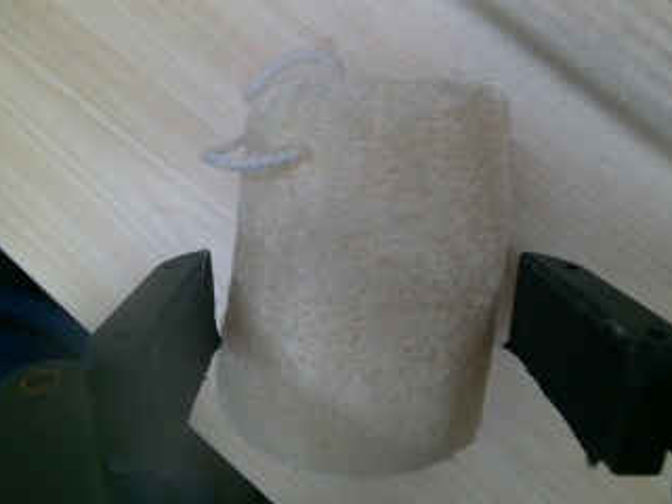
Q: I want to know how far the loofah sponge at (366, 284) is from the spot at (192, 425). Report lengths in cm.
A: 15.1 centimetres
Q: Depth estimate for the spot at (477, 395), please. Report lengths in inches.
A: 3.1 inches
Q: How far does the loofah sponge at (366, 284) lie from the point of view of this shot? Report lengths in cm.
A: 6.9 centimetres
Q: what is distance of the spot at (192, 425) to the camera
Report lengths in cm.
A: 18.8 centimetres
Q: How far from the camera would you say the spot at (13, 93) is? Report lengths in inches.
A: 7.0 inches
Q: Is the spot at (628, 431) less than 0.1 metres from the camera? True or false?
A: True
